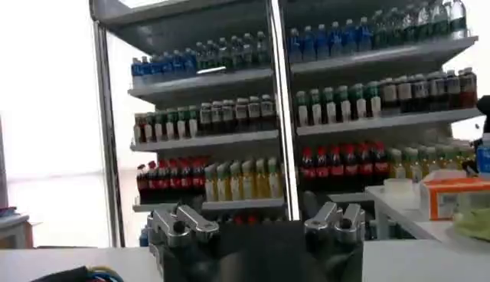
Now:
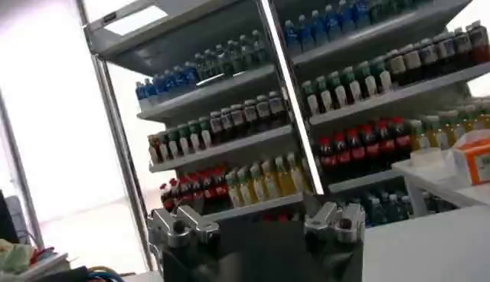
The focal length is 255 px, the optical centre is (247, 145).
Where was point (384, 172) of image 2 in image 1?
[357, 194]
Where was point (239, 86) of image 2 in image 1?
[235, 83]
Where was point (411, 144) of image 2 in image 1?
[388, 171]
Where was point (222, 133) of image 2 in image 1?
[209, 126]
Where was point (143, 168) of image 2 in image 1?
[124, 146]
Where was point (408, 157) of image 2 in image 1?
[381, 183]
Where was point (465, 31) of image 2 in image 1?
[457, 74]
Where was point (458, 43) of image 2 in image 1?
[449, 84]
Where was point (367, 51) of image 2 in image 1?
[364, 74]
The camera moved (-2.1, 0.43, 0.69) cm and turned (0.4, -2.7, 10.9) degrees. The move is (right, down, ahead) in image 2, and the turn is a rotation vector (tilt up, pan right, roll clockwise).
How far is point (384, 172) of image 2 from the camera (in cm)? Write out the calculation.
Same point in image 1: (357, 194)
Lens distortion: small
Corrected for the turn = (357, 194) rotated by (-0.4, 2.7, -10.9) degrees = (379, 174)
Disparity in x = 379 - 384 = -5 px, too small to triangulate
Depth ≈ 120.2 cm
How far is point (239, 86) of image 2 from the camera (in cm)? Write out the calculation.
Same point in image 1: (235, 83)
Lens distortion: small
Corrected for the turn = (235, 83) rotated by (-0.4, 2.7, -10.9) degrees = (236, 87)
Disparity in x = 236 - 239 = -3 px, too small to triangulate
Depth ≈ 151.0 cm
